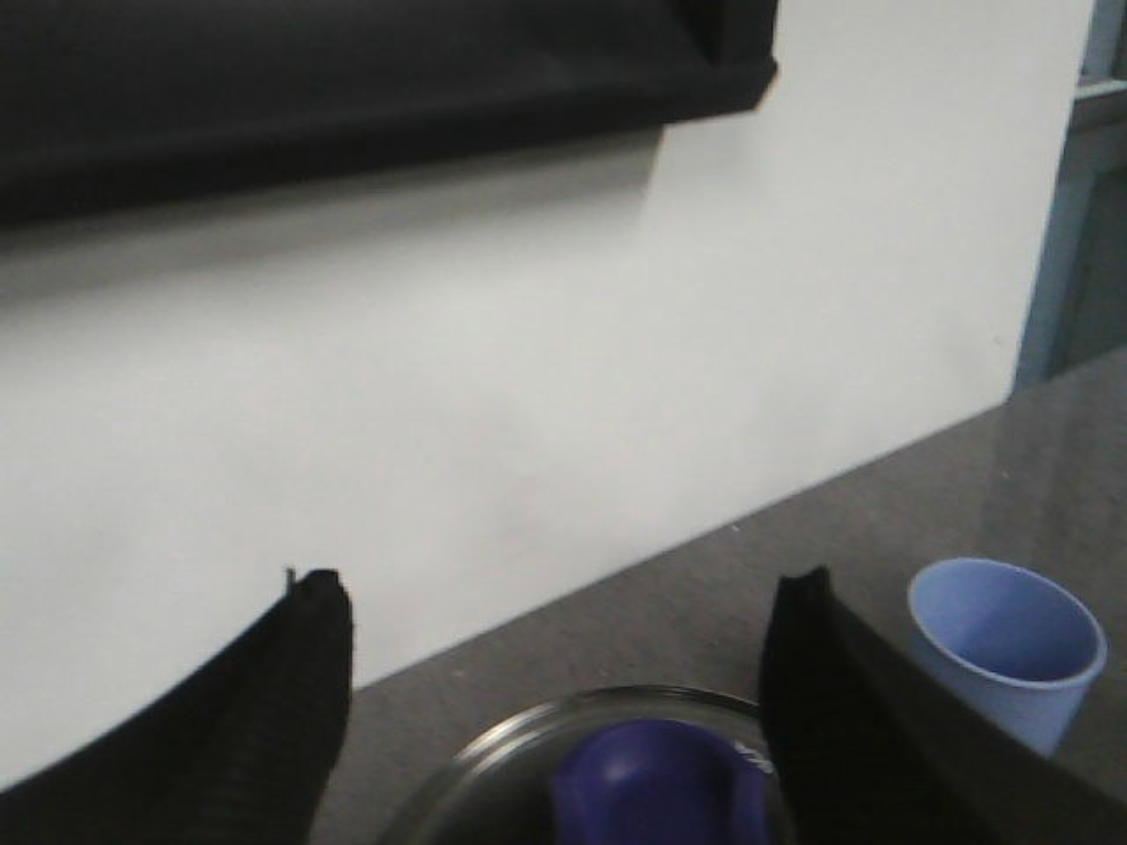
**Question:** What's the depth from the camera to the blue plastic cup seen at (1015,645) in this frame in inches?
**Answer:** 16.7 inches

